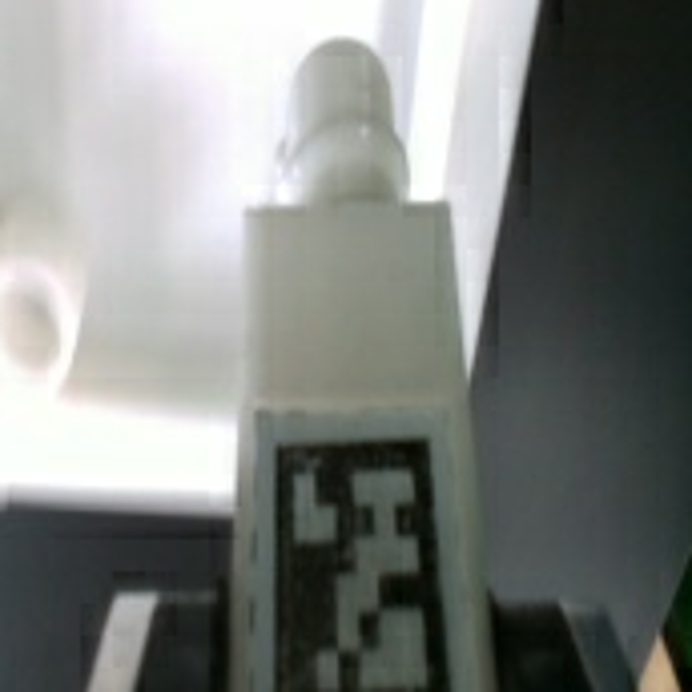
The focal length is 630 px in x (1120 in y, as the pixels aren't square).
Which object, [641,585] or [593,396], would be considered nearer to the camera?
[593,396]

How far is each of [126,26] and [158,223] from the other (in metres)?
0.04

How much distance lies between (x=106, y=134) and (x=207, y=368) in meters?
0.06

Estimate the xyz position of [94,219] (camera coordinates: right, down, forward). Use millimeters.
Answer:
(-93, -26, 230)

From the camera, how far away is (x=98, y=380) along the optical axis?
0.24m

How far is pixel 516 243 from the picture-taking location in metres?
0.26

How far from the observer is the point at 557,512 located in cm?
31.1

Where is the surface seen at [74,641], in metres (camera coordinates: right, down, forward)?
(-0.134, 0.082, 0.310)

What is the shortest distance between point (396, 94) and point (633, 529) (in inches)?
7.21

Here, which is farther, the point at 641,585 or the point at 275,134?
the point at 641,585

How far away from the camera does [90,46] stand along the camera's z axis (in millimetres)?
209

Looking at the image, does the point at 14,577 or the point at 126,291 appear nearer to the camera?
the point at 126,291

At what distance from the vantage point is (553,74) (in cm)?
23.2

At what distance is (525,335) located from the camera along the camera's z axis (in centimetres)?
27.2

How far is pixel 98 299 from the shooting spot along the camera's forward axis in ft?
0.79

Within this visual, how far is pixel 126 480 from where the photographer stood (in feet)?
0.78

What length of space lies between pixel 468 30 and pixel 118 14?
0.11 metres

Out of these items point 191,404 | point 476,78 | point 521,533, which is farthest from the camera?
point 521,533

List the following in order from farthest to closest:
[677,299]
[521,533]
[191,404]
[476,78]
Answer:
[521,533]
[677,299]
[191,404]
[476,78]

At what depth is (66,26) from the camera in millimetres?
206

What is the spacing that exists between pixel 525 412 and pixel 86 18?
0.655ft

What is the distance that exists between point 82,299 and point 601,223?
0.661ft

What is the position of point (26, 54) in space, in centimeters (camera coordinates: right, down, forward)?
(-10.7, -5.5, 20.7)
